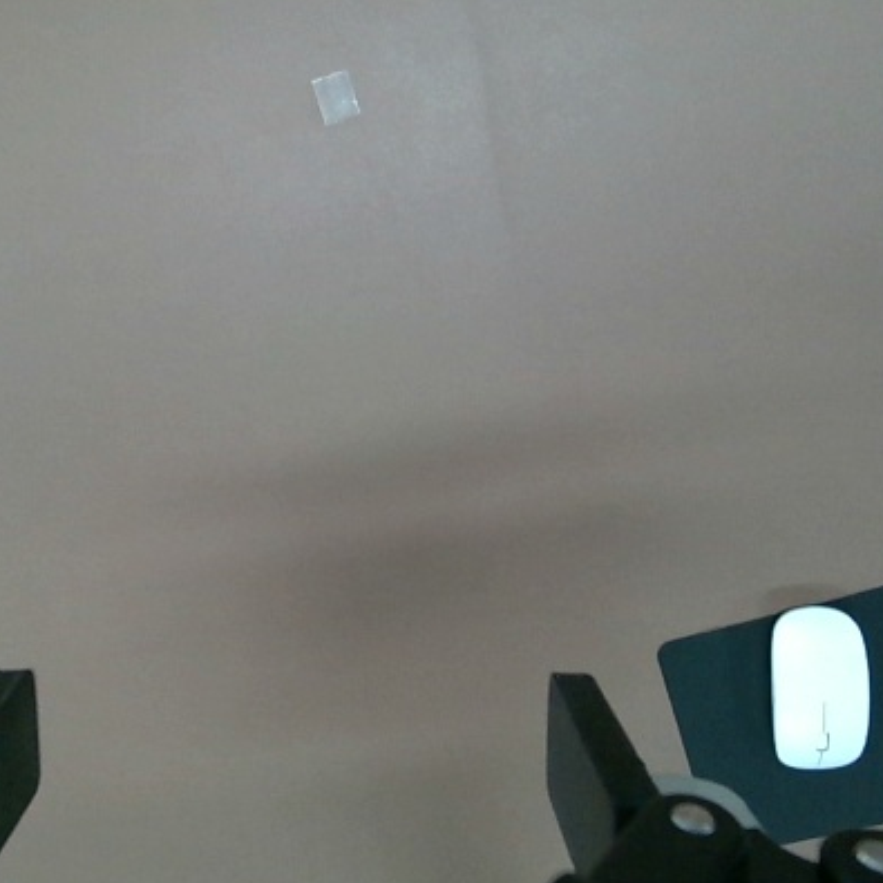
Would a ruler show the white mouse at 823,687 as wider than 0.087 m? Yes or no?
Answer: No
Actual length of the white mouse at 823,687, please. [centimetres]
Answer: Roughly 10.7 cm at its longest.
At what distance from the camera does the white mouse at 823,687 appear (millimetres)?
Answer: It's roughly 545 mm from the lens.
